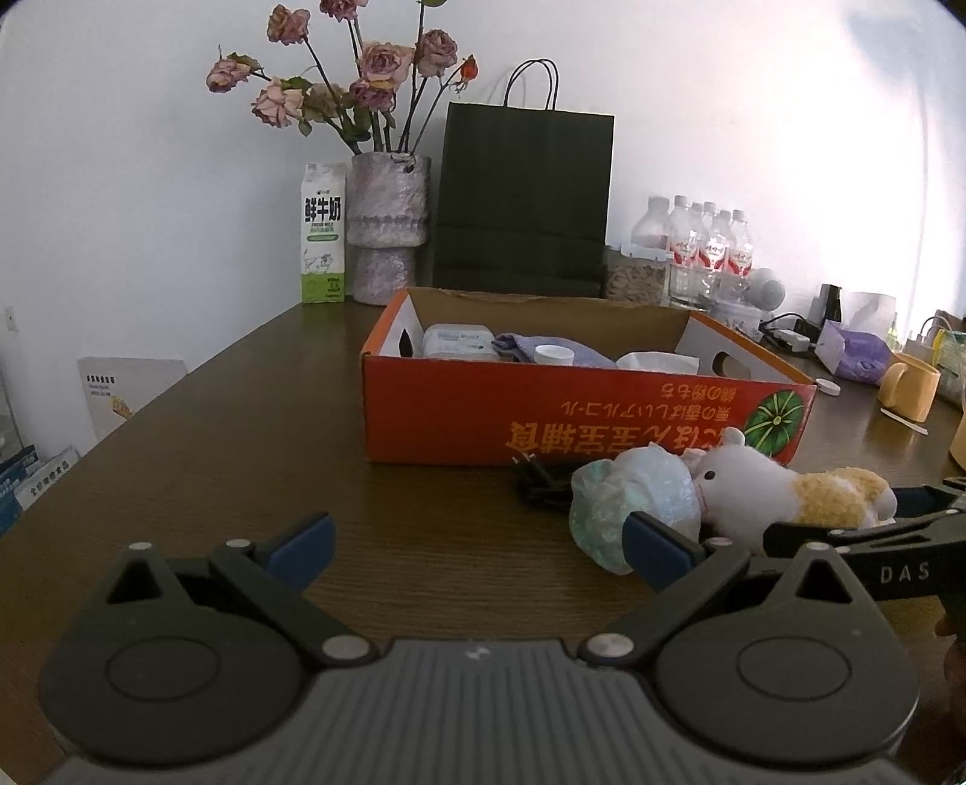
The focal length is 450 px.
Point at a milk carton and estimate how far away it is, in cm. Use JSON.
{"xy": [325, 233], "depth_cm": 65.8}
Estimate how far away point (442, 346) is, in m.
0.372
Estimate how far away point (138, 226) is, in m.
0.726
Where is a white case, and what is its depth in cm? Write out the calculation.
Location: (459, 342)
Edges: (422, 341), (492, 343)
Apparent size = √((492 − 422)² + (343 − 341)²) = 70 px
True size ≈ 6.0 cm
Distance from the camera = focal length × true size ÷ apparent size = 450 × 6.0 ÷ 70 = 38.6 cm
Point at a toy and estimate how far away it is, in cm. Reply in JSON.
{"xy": [785, 490], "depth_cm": 18.7}
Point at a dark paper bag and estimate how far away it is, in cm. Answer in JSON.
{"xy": [526, 200], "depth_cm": 61.7}
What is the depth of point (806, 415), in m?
0.284
